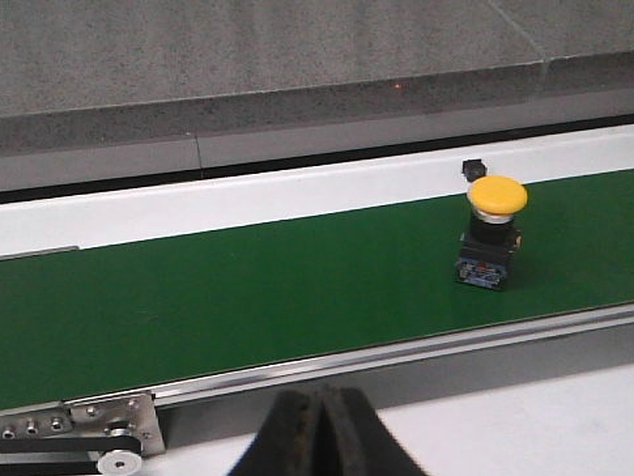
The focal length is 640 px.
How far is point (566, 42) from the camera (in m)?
0.697
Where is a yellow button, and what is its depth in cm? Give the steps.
Pixel: (496, 195)
Opposite edges: (469, 189), (526, 200)
Span in pixels = sqrt((526 - 469)^2 + (200 - 189)^2) = 58 px
Actual span: about 3.7 cm
Depth = focal length * actual span / span in pixels = 640 * 3.7 / 58 = 40.8 cm
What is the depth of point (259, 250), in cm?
49.7
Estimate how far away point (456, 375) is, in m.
0.492
